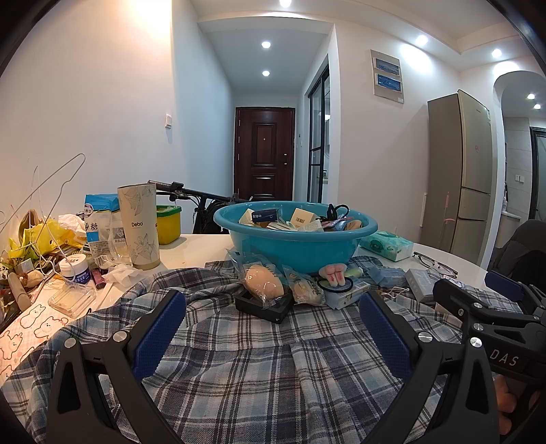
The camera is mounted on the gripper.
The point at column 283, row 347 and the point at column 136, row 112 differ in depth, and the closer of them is the point at column 283, row 347.
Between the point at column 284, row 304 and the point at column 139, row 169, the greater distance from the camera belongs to the point at column 139, row 169.
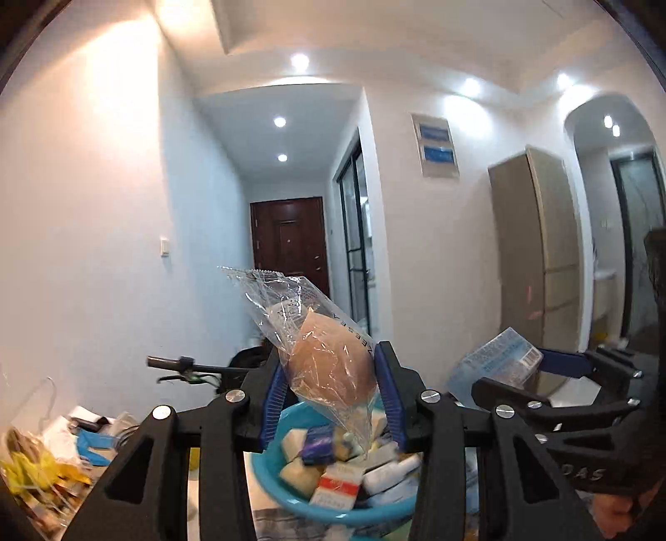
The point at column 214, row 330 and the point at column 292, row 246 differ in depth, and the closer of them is the point at column 214, row 330.
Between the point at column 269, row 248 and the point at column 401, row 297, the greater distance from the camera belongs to the point at column 269, row 248.
